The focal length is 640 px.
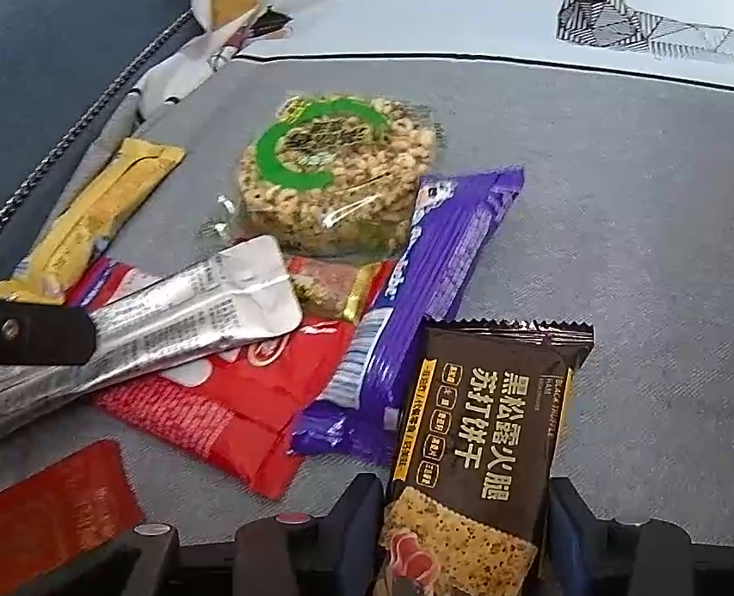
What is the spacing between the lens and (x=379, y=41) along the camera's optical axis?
14.60 inches

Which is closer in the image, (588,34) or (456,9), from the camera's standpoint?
(588,34)

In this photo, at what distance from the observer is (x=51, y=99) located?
0.287 metres

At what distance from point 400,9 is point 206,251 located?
0.767ft

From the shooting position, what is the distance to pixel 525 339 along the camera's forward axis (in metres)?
0.139

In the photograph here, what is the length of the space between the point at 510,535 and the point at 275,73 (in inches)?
12.45

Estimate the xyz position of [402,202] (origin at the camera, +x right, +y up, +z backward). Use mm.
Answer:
(13, 36, -241)

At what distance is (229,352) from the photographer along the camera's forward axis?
214mm

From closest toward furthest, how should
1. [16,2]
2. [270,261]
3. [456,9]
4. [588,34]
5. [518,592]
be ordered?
1. [518,592]
2. [270,261]
3. [16,2]
4. [588,34]
5. [456,9]

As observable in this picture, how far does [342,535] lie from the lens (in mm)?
100

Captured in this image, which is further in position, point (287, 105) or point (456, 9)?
point (456, 9)

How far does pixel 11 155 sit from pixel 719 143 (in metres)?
0.332

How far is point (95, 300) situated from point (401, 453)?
17.4 centimetres

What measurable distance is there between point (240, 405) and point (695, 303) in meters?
0.160

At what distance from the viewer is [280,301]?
21.3cm

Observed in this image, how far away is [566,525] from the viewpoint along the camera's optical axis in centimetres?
10.3

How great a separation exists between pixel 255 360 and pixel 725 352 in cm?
15.8

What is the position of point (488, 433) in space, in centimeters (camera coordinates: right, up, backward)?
(2.5, -2.8, -12.8)

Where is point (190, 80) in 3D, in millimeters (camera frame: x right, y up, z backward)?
(-113, 136, -378)

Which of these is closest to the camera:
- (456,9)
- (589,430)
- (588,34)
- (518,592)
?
(518,592)

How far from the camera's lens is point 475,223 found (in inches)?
7.99

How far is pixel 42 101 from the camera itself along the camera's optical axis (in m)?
0.281

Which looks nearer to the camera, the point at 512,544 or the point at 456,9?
the point at 512,544
